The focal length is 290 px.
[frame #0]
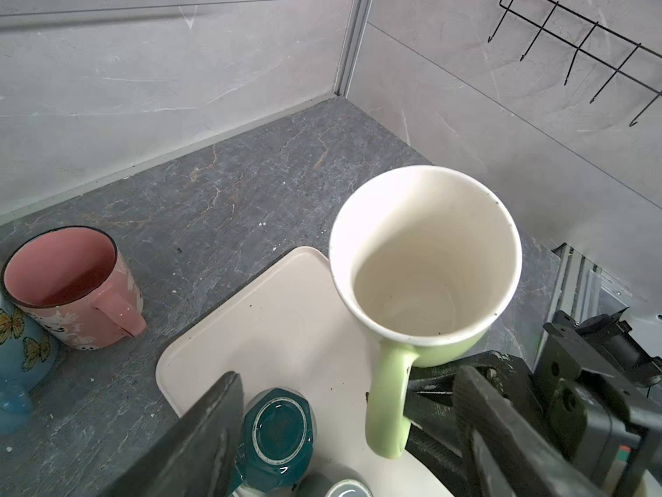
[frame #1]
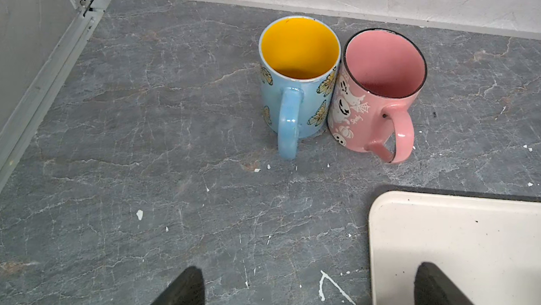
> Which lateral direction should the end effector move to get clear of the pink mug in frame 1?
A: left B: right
A
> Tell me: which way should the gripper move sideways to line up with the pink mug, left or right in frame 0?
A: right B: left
B
